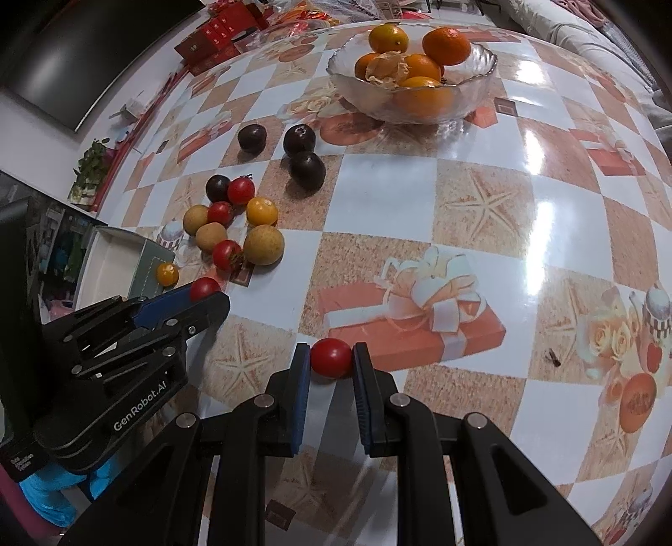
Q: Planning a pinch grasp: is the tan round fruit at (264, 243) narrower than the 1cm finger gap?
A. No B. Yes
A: A
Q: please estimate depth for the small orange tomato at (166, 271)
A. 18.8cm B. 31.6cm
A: A
